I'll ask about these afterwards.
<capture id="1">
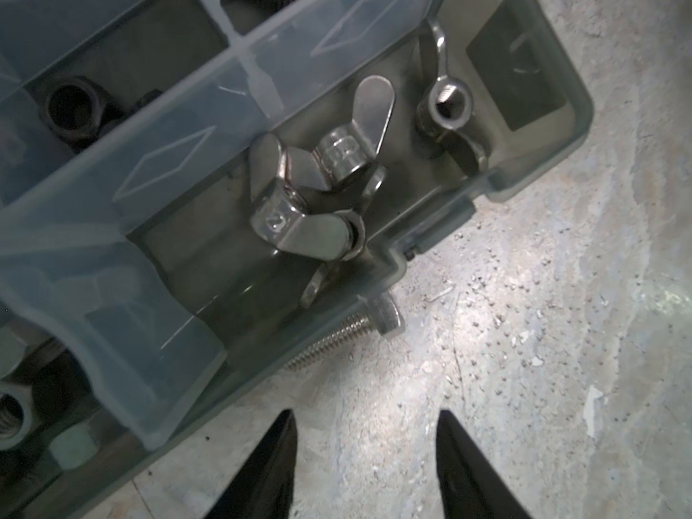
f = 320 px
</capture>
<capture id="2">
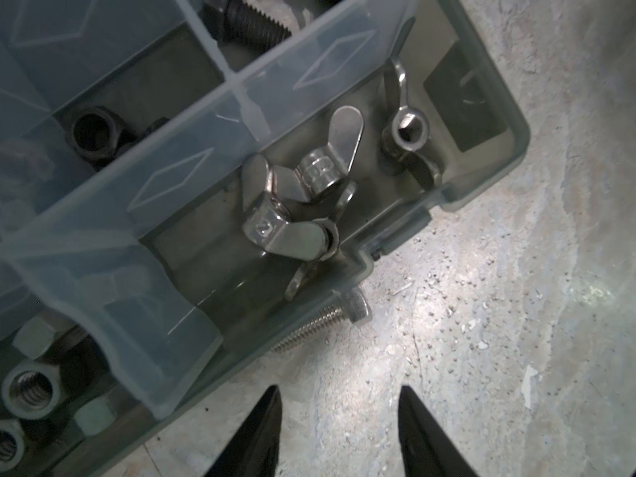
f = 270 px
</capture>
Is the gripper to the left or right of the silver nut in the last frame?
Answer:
right
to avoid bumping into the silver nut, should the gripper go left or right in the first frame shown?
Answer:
right
